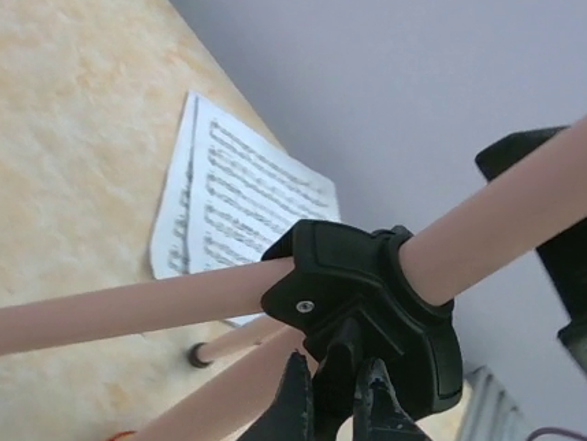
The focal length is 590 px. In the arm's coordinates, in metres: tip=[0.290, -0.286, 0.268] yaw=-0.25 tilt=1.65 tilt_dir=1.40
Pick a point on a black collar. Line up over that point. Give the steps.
Black collar: at (359, 301)
Spot straight below the gripper: (339, 371)
Offset right in the image ≈ -0.007 m, ignoring height (the point only appears right of the landing spot because of the viewpoint)
Offset up in the image ≈ 0.008 m
Image right, in the arm's axes = (cos(yaw), sin(yaw)) = (cos(-0.25), sin(-0.25)) = (0.969, -0.247)
Image up, in the arm's axes = (-sin(yaw), cos(yaw)) = (0.247, 0.969)
Move = offset right × image right + offset up × image up = -0.007 × (0.969, -0.247) + 0.008 × (0.247, 0.969) = (-0.005, 0.009) m
Target = tip + move = (0.290, -0.286) + (-0.005, 0.009) = (0.285, -0.277) m
Length of the move = √((-0.005)² + 0.009²) = 0.010 m
Lined up before moving (within 0.02 m)? 0.010 < 0.02, so yes
